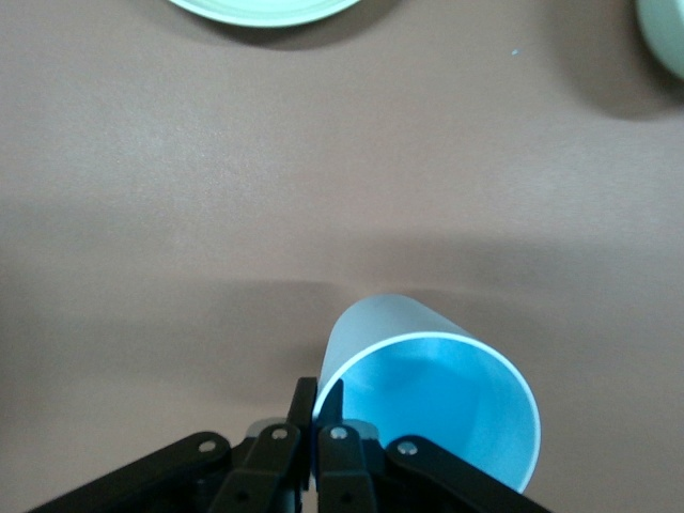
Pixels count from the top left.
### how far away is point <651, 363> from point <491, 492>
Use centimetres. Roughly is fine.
24

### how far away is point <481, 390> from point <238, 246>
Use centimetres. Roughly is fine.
16

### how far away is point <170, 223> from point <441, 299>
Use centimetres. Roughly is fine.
17

